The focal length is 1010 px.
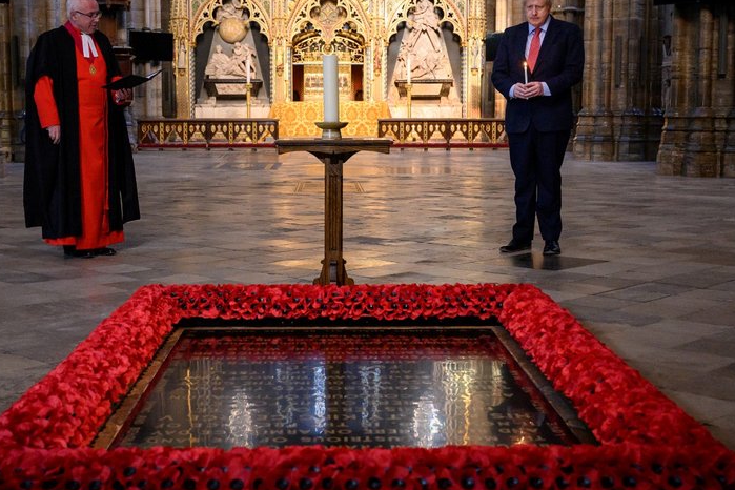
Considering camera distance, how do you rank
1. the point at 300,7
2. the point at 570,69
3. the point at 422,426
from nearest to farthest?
1. the point at 422,426
2. the point at 570,69
3. the point at 300,7

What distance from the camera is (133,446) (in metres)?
3.10

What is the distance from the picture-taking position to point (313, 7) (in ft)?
94.0

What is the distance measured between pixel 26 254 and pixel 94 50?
5.06ft

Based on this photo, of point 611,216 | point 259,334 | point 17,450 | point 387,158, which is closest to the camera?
point 17,450

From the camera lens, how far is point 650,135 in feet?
66.8

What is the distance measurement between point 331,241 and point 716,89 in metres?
11.1

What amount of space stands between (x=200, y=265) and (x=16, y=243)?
6.63 feet

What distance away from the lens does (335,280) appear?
543 cm

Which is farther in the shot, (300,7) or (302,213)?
(300,7)

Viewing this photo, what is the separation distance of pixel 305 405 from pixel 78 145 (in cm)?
415

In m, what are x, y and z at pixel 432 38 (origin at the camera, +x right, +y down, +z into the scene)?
(1.89, -6.00, 29.18)

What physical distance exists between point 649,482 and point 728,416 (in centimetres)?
106

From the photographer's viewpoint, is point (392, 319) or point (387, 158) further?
point (387, 158)

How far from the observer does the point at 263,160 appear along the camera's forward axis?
19.9 metres

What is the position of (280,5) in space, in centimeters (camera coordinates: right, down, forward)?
(-247, -678, 2842)

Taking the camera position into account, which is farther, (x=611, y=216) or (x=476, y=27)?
(x=476, y=27)

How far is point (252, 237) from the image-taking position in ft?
26.6

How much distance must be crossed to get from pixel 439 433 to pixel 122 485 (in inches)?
42.2

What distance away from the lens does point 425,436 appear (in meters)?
3.18

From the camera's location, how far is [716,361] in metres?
4.22

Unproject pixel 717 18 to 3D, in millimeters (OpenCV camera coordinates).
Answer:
(5082, -3290, 14658)

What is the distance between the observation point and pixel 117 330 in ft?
13.0
